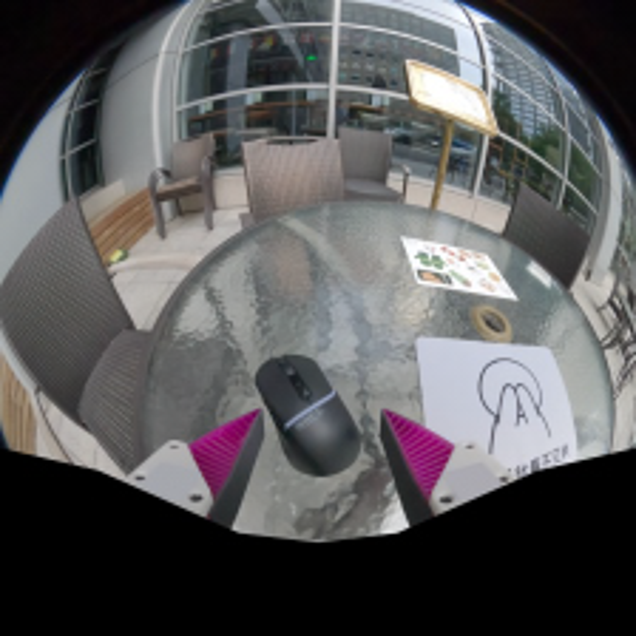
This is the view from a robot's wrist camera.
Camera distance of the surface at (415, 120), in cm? 195.0 centimeters
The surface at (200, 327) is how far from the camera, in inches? 10.9 inches
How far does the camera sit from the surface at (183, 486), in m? 0.061 meters
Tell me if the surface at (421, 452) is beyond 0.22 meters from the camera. no
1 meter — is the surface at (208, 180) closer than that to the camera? no
